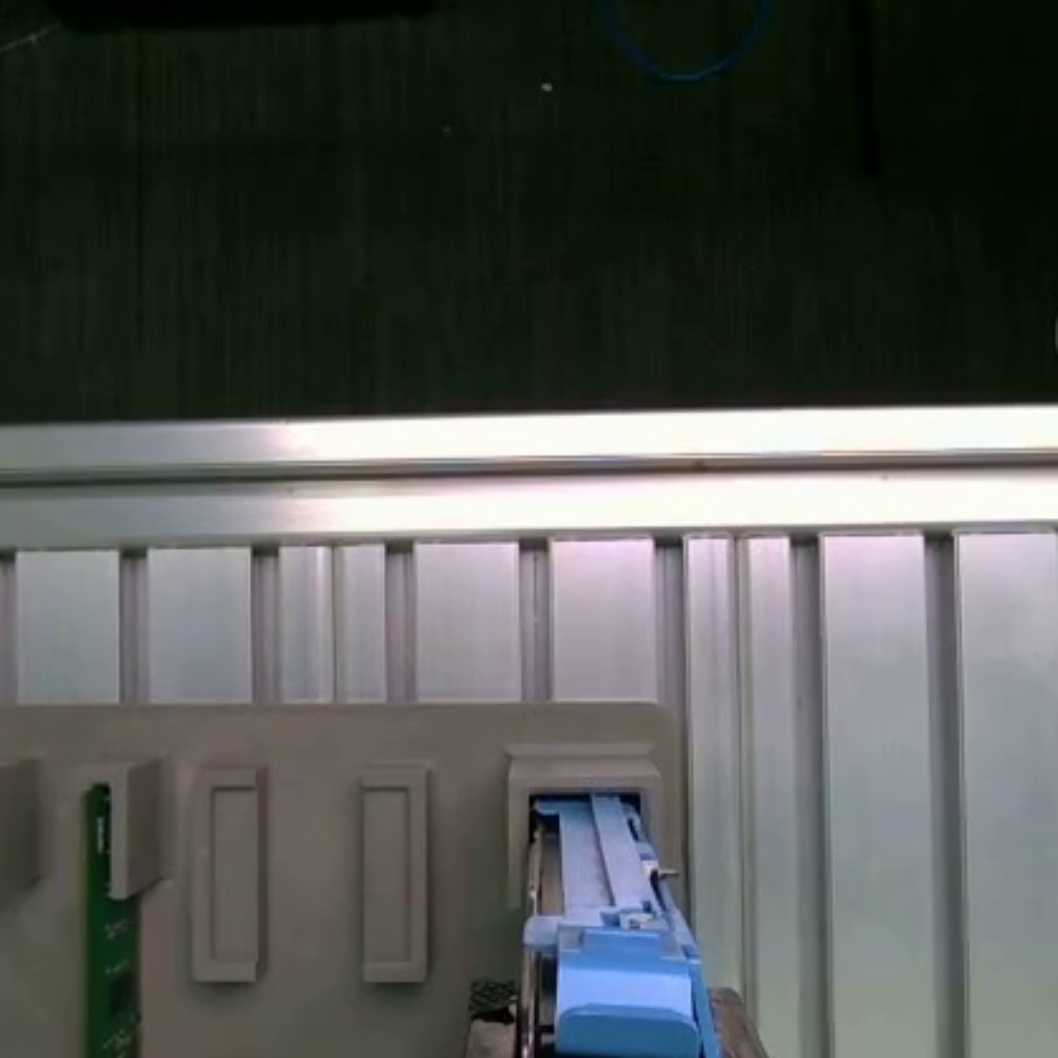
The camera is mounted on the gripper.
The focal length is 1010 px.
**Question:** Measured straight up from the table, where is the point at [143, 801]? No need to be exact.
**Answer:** 0.02 metres

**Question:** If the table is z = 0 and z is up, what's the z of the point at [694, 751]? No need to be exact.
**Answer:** 0.00 metres

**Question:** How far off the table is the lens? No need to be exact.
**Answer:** 0.29 metres

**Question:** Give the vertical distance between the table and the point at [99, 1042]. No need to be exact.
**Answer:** 0.03 metres

